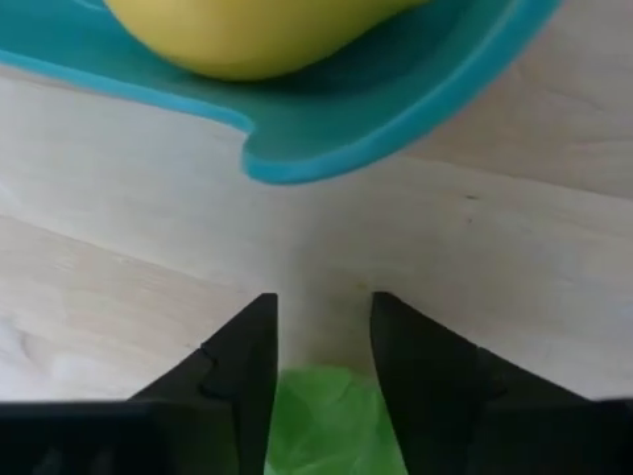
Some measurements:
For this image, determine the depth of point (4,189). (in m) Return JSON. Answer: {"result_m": 0.131}
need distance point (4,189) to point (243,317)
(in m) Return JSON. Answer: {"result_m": 0.102}
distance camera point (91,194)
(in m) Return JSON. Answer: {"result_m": 0.121}
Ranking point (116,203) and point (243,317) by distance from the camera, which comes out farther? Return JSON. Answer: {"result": "point (116,203)"}
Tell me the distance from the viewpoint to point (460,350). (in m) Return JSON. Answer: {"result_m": 0.075}
